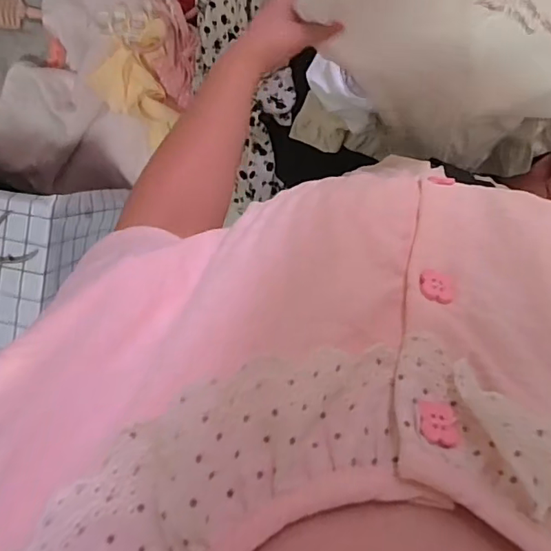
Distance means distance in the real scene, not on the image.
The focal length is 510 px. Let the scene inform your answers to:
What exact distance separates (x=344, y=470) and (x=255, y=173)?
0.710 metres

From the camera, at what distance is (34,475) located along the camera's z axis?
0.673ft

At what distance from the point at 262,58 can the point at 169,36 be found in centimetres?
47.2

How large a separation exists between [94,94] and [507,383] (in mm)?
871

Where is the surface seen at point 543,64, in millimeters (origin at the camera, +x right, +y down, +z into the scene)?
(282, -223, 490)

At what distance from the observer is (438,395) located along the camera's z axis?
0.213 meters

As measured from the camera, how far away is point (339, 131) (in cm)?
75.5

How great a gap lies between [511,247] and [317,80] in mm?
526

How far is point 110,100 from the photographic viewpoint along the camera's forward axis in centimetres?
89.1

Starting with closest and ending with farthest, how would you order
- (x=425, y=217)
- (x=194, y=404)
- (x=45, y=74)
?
(x=194, y=404) → (x=425, y=217) → (x=45, y=74)

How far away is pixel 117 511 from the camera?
0.192m

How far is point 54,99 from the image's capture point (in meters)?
0.877

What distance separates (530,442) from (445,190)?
5.62 inches

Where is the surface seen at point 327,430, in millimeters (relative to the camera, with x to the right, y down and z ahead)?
(20, 53, 207)

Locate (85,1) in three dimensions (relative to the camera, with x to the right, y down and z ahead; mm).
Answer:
(-358, -521, 893)

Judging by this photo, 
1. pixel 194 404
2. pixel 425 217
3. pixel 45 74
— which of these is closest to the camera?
pixel 194 404

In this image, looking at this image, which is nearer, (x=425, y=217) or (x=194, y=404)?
(x=194, y=404)

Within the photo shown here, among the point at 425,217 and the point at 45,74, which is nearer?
the point at 425,217

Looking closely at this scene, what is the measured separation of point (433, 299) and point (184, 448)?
12.1 cm

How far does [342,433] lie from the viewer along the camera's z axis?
204mm

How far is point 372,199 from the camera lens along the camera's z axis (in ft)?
0.899

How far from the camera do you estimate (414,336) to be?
222 mm
